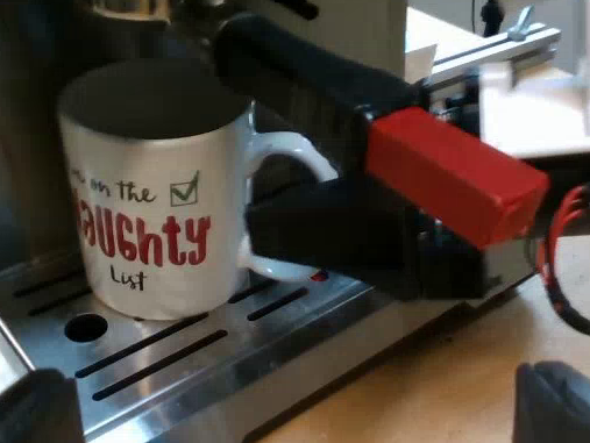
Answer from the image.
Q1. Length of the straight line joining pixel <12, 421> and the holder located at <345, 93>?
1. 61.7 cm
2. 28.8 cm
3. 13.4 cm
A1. 3. 13.4 cm

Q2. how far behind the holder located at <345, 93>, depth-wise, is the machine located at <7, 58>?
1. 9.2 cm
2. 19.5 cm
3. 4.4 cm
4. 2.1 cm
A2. 1. 9.2 cm

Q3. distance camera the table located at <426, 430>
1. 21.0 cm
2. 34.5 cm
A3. 2. 34.5 cm

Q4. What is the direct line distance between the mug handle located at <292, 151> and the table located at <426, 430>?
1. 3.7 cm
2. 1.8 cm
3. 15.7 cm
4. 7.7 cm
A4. 3. 15.7 cm

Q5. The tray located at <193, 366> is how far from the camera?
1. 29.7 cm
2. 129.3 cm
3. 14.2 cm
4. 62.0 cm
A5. 1. 29.7 cm

